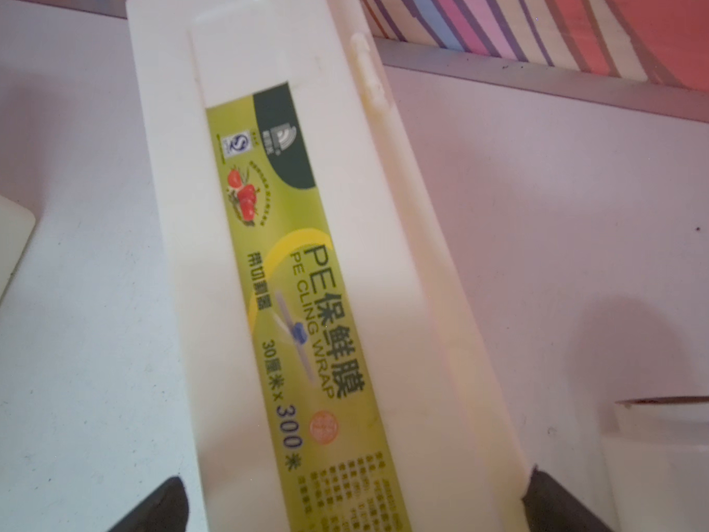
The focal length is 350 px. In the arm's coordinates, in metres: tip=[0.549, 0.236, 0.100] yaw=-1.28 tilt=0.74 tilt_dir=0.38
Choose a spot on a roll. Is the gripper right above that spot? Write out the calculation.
Roll: pixel (685, 470)
Going straight down, the gripper lands at: (363, 494)
Offset right in the picture ≈ 0.110 m
Offset up in the picture ≈ 0.002 m
Picture right, in the arm's axes = (cos(yaw), sin(yaw)) = (cos(-1.28), sin(-1.28)) = (0.287, -0.958)
Picture up, in the arm's axes = (-sin(yaw), cos(yaw)) = (0.958, 0.287)
Move = offset right * picture right + offset up * picture up = 0.110 * (0.287, -0.958) + 0.002 * (0.958, 0.287) = (0.033, -0.105) m
Goal = tip + move = (0.549, 0.236) + (0.033, -0.105) = (0.582, 0.131) m
Length of the move = sqrt(0.033^2 + (-0.105)^2) = 0.110 m
Lined up (within 0.02 m)? 0.110 >= 0.02, so no
